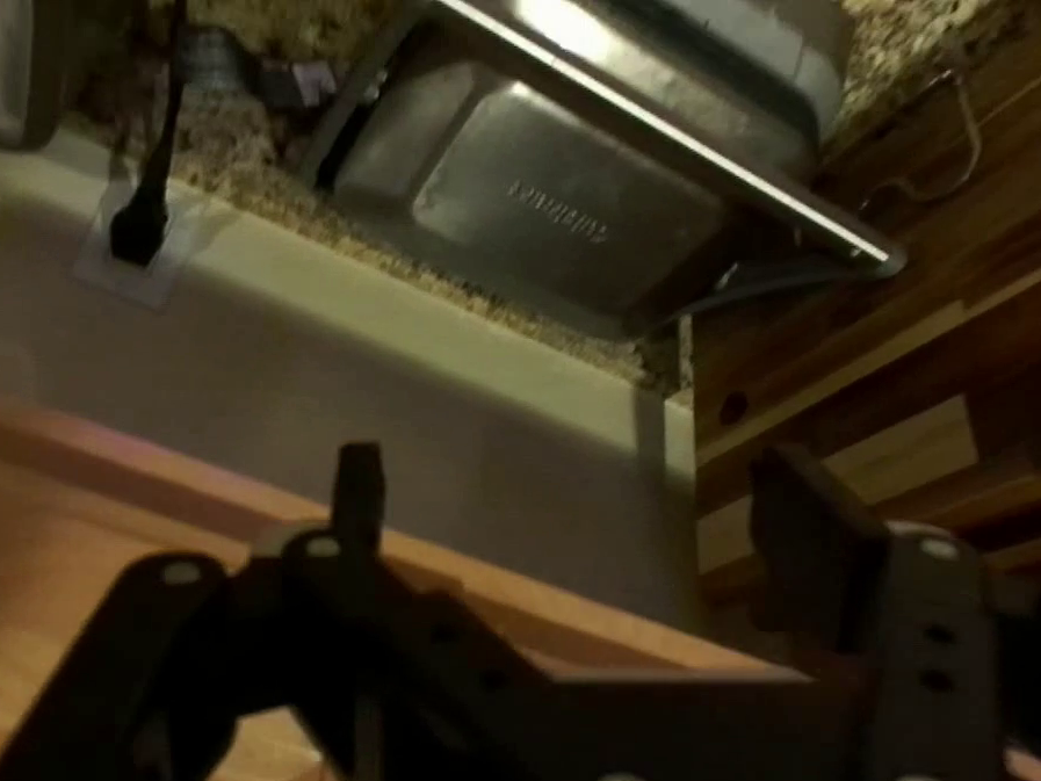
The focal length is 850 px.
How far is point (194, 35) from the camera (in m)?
0.558
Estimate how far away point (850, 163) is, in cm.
67.5
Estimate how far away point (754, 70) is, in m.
0.541
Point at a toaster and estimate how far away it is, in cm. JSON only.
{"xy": [564, 143], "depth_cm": 52.9}
